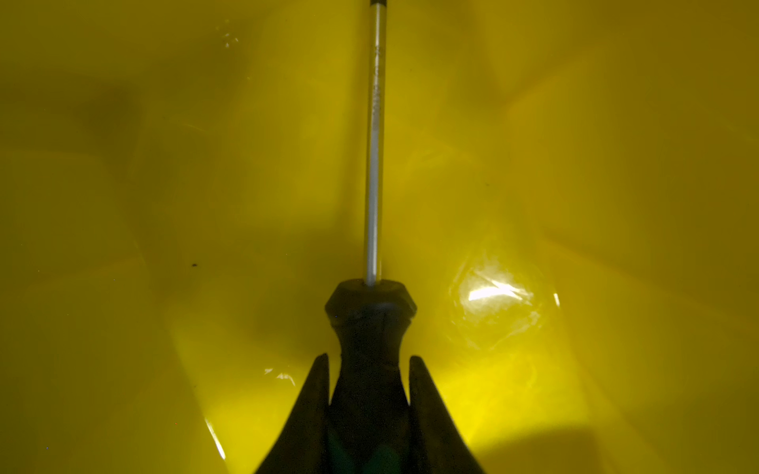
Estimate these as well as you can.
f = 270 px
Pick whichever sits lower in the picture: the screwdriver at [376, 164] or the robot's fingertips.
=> the robot's fingertips
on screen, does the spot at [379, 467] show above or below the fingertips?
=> below
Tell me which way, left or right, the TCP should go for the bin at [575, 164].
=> right
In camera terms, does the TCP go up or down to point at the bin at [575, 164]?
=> up
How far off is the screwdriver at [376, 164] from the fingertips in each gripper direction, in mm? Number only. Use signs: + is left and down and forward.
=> -1, -67, 24
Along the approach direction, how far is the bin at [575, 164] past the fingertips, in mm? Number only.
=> 6
